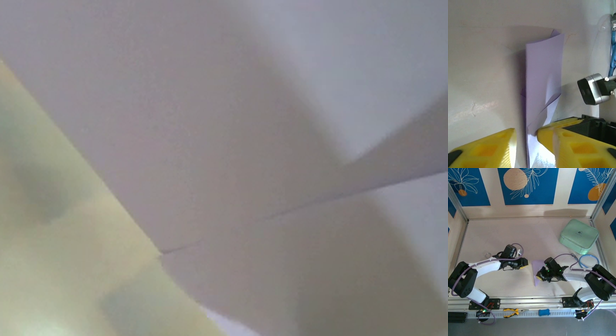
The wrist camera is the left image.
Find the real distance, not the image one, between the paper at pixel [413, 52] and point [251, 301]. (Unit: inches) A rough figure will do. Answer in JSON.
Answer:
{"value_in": 2}
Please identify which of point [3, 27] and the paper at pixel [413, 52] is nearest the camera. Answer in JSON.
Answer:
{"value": "paper at pixel [413, 52]"}
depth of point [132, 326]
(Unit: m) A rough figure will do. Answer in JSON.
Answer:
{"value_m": 0.20}
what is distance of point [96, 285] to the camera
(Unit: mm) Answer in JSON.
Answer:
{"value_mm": 205}
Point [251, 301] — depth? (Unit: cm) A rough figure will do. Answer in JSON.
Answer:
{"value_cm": 10}
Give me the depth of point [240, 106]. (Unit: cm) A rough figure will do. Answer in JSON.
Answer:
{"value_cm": 8}
